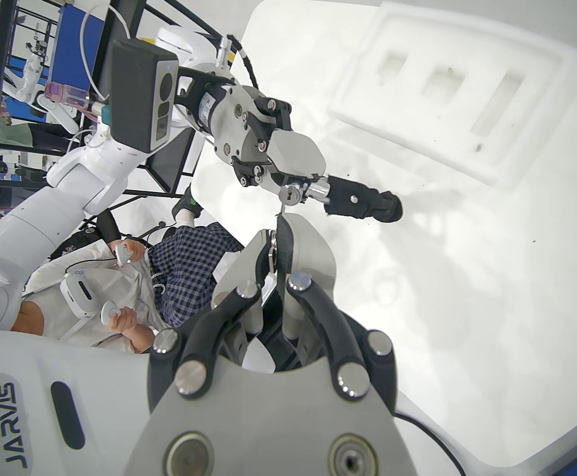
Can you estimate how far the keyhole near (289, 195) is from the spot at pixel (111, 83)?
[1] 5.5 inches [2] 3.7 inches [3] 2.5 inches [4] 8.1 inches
[1] 5.5 inches
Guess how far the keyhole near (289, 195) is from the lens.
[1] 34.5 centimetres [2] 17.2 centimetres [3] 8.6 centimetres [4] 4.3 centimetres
[2] 17.2 centimetres
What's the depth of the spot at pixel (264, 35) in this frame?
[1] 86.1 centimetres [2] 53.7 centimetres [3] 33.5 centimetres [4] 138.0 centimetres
[2] 53.7 centimetres
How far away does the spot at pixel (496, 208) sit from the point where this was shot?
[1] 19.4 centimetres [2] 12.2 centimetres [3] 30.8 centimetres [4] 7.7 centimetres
[3] 30.8 centimetres
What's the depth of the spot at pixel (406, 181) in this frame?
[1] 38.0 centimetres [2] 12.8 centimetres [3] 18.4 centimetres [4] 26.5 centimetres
[1] 38.0 centimetres
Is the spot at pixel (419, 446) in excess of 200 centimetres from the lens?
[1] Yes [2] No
[2] No
